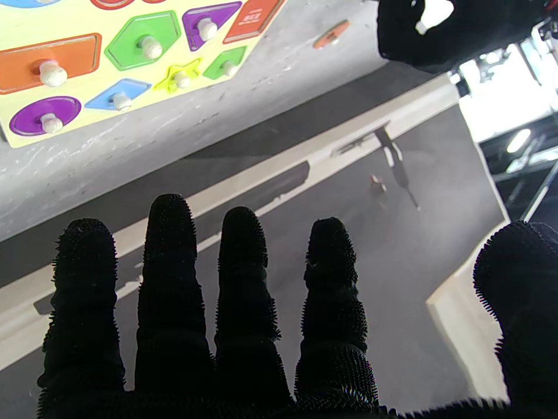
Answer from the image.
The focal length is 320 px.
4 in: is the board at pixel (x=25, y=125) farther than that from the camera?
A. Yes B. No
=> A
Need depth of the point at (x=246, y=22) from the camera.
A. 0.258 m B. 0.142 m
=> A
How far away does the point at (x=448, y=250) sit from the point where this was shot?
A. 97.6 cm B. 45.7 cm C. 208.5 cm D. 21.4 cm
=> A
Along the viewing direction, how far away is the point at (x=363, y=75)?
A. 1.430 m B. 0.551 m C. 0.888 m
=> C
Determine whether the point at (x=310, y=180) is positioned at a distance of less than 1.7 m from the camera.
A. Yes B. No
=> A
